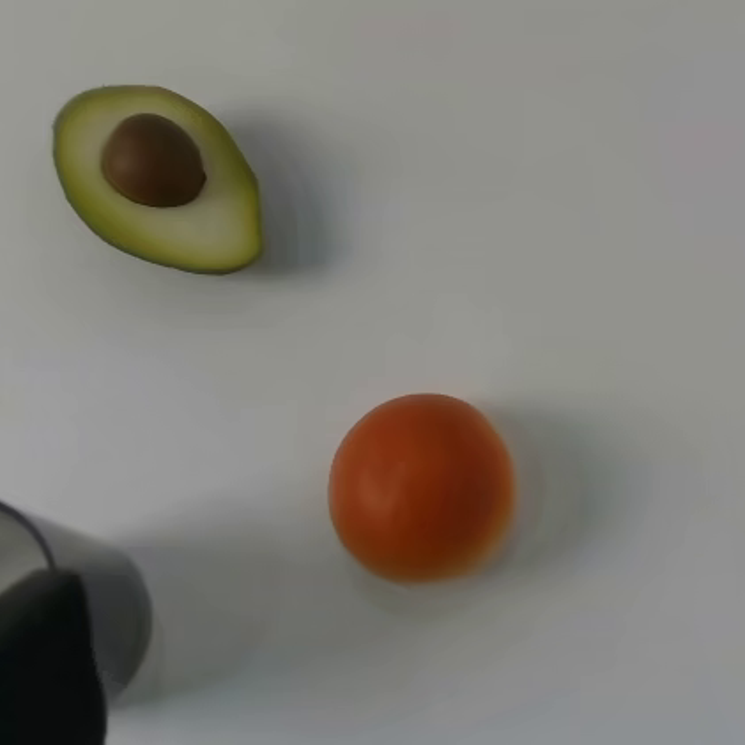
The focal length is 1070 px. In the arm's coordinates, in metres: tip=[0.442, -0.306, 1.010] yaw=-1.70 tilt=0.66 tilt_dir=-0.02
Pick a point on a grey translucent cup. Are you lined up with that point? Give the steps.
Grey translucent cup: pixel (7, 551)
Spot straight below the gripper: (512, 605)
Error right in the image ~ -0.155 m
Error up in the image ~ 0.016 m
Image right, in the arm's axes = (cos(yaw), sin(yaw)) = (cos(-1.70), sin(-1.70)) = (-0.129, -0.992)
Image up, in the arm's axes = (-sin(yaw), cos(yaw)) = (0.992, -0.129)
Move = error right * image right + error up * image up = -0.155 * (-0.129, -0.992) + 0.016 * (0.992, -0.129) = (0.036, 0.152) m
New position = tip + move = (0.442, -0.306) + (0.036, 0.152) = (0.478, -0.154) m
Length of the move = sqrt(0.036**2 + 0.152**2) = 0.156 m
Lined up (within 0.02 m)? 0.156 >= 0.02, so no
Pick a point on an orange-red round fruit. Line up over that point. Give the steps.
Orange-red round fruit: pixel (423, 485)
Spot straight below the gripper: (512, 605)
Error right in the image ~ -0.029 m
Error up in the image ~ 0.038 m
Image right, in the arm's axes = (cos(yaw), sin(yaw)) = (cos(-1.70), sin(-1.70)) = (-0.129, -0.992)
Image up, in the arm's axes = (-sin(yaw), cos(yaw)) = (0.992, -0.129)
Move = error right * image right + error up * image up = -0.029 * (-0.129, -0.992) + 0.038 * (0.992, -0.129) = (0.041, 0.024) m
New position = tip + move = (0.442, -0.306) + (0.041, 0.024) = (0.483, -0.282) m
Length of the move = sqrt(0.041**2 + 0.024**2) = 0.048 m
Lined up before moving (within 0.02 m)? 0.048 >= 0.02, so no
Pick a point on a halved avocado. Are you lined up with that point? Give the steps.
Halved avocado: pixel (160, 179)
Spot straight below the gripper: (512, 605)
Error right in the image ~ -0.131 m
Error up in the image ~ 0.156 m
Image right, in the arm's axes = (cos(yaw), sin(yaw)) = (cos(-1.70), sin(-1.70)) = (-0.129, -0.992)
Image up, in the arm's axes = (-sin(yaw), cos(yaw)) = (0.992, -0.129)
Move = error right * image right + error up * image up = -0.131 * (-0.129, -0.992) + 0.156 * (0.992, -0.129) = (0.172, 0.110) m
New position = tip + move = (0.442, -0.306) + (0.172, 0.110) = (0.614, -0.196) m
Length of the move = sqrt(0.172**2 + 0.110**2) = 0.204 m
Lined up (within 0.02 m)? 0.204 >= 0.02, so no
